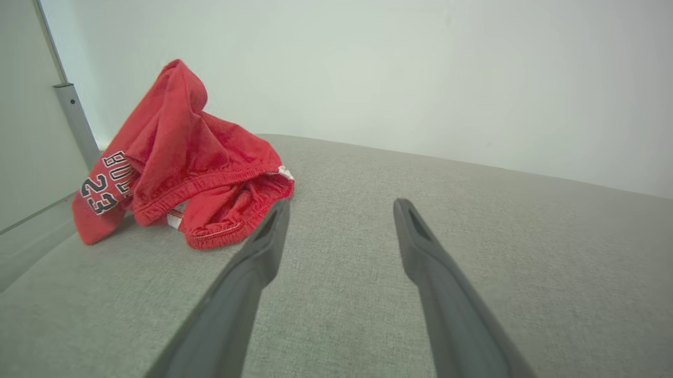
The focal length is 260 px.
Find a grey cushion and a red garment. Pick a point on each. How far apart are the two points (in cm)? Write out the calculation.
Grey cushion: at (559, 243), depth ≈ 28.4 cm
Red garment: at (187, 171), depth ≈ 26.3 cm
Offset in the image plane ≈ 41.8 cm
Depth offset = 28.4 - 26.3 = 2.1 cm
Total distance = sqrt(offset in the image plane^2 + depth offset^2) = sqrt(41.8^2 + 2.1^2) = 41.9 cm
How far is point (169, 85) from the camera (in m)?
0.215
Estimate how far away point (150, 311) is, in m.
0.203
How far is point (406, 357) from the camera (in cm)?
18.7
